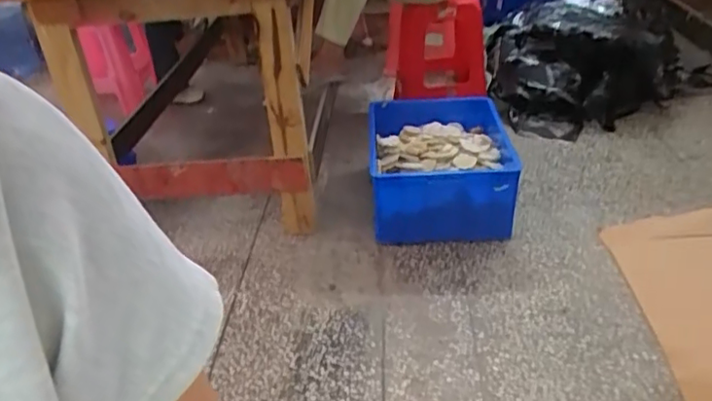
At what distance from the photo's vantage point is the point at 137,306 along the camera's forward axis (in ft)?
0.72

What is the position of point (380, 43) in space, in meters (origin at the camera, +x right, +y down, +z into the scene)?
(0.115, -0.726, 2.815)

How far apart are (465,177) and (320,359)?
1.989 ft

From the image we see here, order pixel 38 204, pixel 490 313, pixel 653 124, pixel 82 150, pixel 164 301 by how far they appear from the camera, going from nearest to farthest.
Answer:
pixel 38 204, pixel 82 150, pixel 164 301, pixel 490 313, pixel 653 124

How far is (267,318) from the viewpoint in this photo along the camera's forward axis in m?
1.48

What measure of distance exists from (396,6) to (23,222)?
205.9cm

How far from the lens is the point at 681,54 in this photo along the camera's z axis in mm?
2455

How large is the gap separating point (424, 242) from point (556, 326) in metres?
0.40

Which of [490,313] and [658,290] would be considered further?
[490,313]

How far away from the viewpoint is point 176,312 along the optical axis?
9.41 inches

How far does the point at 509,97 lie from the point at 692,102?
0.69m

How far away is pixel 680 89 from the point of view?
8.061 feet

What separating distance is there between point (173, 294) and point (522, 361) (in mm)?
1196

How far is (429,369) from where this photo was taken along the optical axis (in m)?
1.30

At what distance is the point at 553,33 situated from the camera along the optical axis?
2.31 m

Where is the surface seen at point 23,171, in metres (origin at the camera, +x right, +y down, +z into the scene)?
(-0.098, -0.009, 0.180)

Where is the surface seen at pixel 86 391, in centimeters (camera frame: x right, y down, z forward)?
(-9.1, 6.4, 20.4)

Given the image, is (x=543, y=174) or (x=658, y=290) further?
(x=543, y=174)

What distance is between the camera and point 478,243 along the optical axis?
1.63 m

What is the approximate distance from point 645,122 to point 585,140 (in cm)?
21.1

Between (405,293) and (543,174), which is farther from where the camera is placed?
(543,174)

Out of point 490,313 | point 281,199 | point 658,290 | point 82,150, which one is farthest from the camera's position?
point 281,199

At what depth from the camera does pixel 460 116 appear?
1908 millimetres
